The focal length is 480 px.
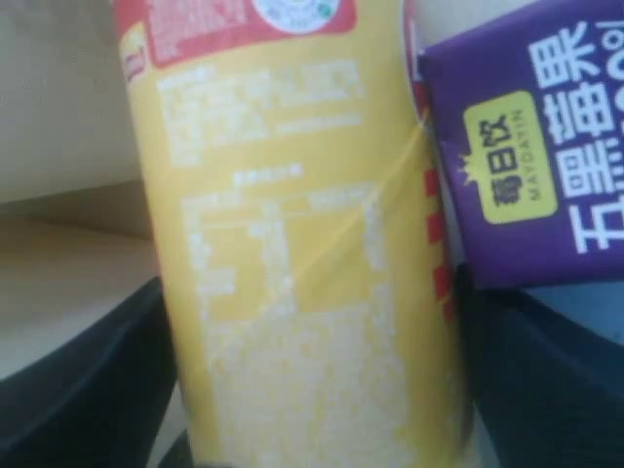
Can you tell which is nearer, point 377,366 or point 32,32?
point 377,366

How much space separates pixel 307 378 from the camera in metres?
0.09

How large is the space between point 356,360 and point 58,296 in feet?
0.31

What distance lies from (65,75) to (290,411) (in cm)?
10.5

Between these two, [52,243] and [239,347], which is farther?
[52,243]

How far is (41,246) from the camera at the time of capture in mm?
144

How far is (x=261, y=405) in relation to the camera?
65 mm

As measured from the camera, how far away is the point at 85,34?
0.13m

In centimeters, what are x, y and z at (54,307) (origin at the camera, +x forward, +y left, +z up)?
(13.2, 7.0, -2.6)

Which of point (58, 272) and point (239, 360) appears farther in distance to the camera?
point (58, 272)

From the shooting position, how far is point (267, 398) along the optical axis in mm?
68

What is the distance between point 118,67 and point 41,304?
7.0 cm

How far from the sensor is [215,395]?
6.9 centimetres

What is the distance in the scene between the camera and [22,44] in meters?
0.12

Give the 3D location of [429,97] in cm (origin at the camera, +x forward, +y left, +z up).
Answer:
(9.6, -2.4, 2.3)

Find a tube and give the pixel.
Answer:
(293,245)

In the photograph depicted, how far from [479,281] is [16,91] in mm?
119

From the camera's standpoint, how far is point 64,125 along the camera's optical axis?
0.14m
